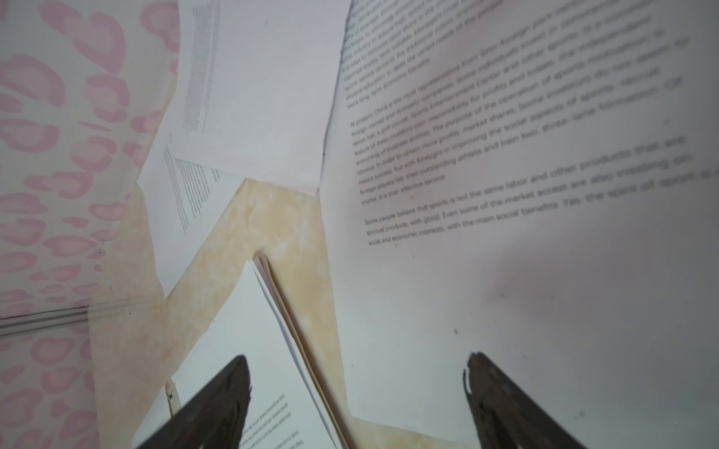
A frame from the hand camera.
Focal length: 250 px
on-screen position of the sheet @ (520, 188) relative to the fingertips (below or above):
above
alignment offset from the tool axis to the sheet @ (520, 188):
right: 0.077 meters, up: 0.050 meters
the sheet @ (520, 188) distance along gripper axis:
0.049 meters
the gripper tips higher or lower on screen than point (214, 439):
higher
